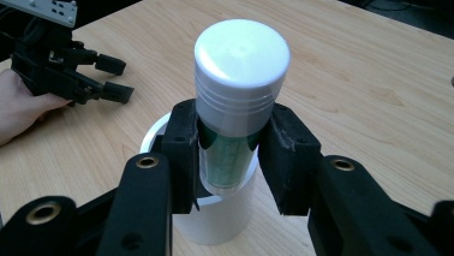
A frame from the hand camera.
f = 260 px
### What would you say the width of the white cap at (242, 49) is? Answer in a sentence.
From the image, the width of the white cap at (242, 49) is estimated at 2.4 cm.

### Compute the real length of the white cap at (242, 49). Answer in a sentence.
Judging from the image, the white cap at (242, 49) is about 3.6 cm long.

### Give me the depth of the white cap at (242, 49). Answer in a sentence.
From the viewpoint of this photo, the white cap at (242, 49) is 7.3 cm away.

